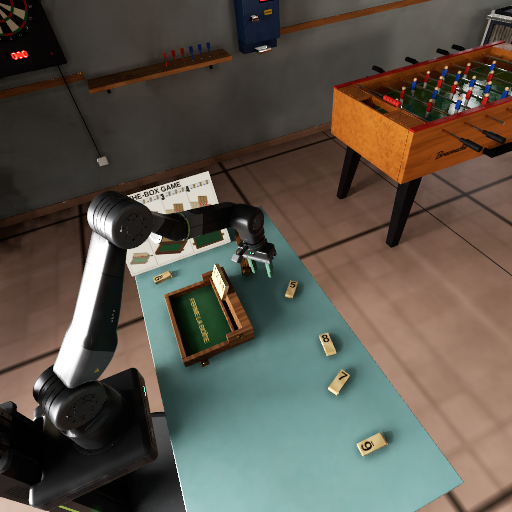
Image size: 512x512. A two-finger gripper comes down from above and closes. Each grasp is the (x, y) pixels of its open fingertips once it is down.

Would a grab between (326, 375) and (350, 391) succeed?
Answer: Yes

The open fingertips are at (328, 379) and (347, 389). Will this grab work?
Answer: Yes

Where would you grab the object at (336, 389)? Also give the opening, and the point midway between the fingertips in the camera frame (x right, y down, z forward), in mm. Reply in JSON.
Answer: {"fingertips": [[330, 376], [348, 387]], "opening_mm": 56, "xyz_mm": [240, 362, 981]}

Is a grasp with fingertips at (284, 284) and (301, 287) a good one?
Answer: Yes

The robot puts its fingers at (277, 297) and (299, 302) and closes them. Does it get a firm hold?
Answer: No

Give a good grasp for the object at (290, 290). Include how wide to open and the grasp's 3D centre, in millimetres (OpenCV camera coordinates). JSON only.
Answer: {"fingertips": [[283, 287], [299, 290]], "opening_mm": 56, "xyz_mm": [128, 120, 1232]}

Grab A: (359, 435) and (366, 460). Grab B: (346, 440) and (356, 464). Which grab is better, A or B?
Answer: A

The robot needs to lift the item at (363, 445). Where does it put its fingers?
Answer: [[365, 432], [378, 455]]

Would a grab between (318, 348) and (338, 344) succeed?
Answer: Yes

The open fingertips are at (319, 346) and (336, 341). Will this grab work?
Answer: Yes

